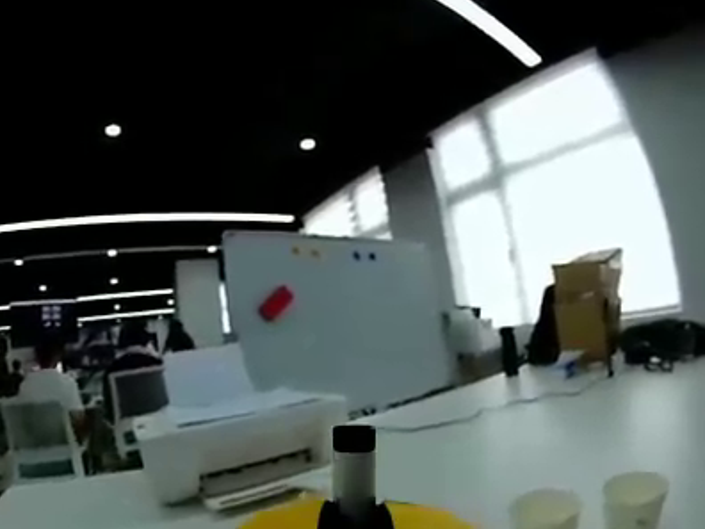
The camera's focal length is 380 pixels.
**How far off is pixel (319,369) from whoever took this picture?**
Somewhere near 44.7 inches.

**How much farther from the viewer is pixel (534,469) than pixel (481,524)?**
About 5.2 inches further away.

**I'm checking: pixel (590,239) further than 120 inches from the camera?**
No.

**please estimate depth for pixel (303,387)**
The depth is 42.8 inches.

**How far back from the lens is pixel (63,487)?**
I'd say 22.2 inches.

